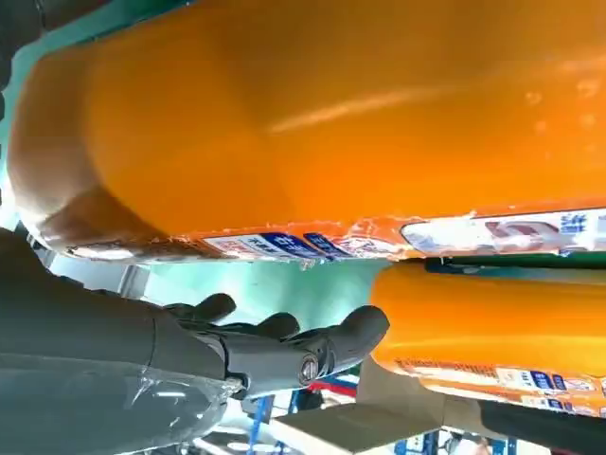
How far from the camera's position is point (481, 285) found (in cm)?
24.4

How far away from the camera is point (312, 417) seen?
0.763 m

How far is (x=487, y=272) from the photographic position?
25.3cm

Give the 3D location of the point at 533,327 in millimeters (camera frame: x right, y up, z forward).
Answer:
(120, -52, 219)

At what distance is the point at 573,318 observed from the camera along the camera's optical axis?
0.210 m

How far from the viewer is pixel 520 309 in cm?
22.6

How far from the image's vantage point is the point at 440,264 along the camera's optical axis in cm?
27.2

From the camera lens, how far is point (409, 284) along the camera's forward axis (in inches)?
10.59

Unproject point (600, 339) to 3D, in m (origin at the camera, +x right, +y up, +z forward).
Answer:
(0.142, -0.054, 0.202)

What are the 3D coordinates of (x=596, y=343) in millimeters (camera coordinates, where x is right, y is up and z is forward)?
(141, -56, 203)

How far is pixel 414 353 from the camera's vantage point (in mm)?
261

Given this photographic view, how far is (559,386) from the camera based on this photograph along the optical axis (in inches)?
8.97
